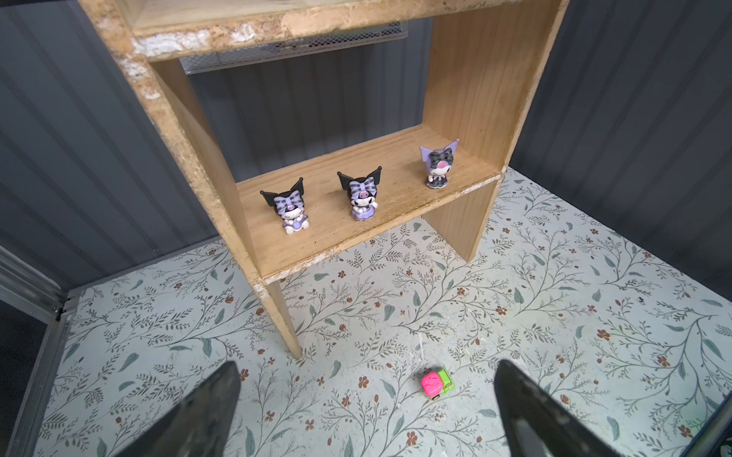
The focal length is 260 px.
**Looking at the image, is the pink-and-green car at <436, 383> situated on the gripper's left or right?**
right

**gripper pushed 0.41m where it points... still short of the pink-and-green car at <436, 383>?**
no

